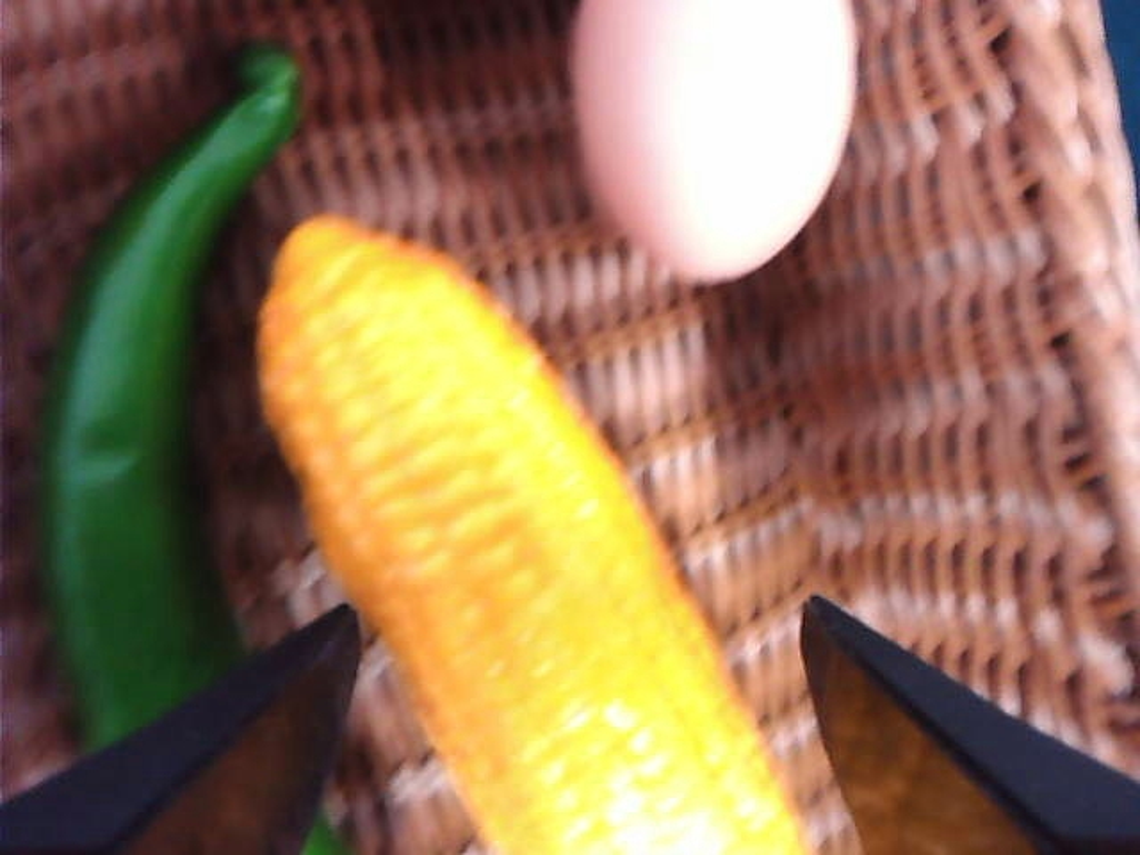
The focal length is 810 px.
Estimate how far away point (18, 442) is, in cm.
13.4
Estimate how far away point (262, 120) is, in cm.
13.1
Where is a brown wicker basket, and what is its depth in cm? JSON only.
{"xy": [927, 464], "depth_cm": 14.4}
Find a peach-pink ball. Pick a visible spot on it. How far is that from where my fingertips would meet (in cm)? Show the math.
Where the fingertips would meet: pixel (589, 623), depth ≈ 12.3 cm
Peach-pink ball: pixel (713, 125), depth ≈ 12.1 cm
Ahead = object depth − fingertip depth = 12.1 − 12.3 = -0.2 cm
Right of the fingertips ≈ 1.8 cm
Down from the fingertips ≈ -7.5 cm
Straight-line distance = √(ahead² + right² + down²) = √((-0.2)² + 1.8² + (-7.5)²) = 7.7 cm
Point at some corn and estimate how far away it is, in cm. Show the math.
Location: (519, 590)
Opposite edges: (382, 637), (635, 494)
Size in pixels = √((635 − 382)² + (637 − 494)²) = 291 px
Actual size ≈ 4.2 cm
Distance = focal length × actual size ÷ size in pixels = 810 × 4.2 ÷ 291 = 11.7 cm
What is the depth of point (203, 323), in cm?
14.0
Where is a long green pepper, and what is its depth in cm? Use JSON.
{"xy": [125, 447], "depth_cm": 11.7}
